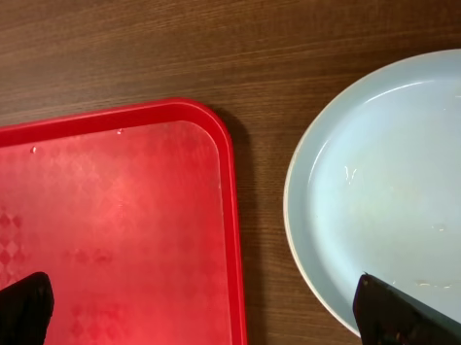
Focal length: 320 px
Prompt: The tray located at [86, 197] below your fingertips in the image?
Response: No.

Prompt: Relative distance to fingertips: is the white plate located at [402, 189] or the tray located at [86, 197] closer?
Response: The white plate.

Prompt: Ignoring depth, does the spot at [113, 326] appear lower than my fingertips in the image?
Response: Yes.

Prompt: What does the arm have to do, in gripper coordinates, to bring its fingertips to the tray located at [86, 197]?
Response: Left by 10.6 cm; down by 6.5 cm; forward by 17.4 cm.

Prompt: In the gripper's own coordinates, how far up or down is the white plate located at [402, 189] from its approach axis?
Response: Down by 2.6 cm.

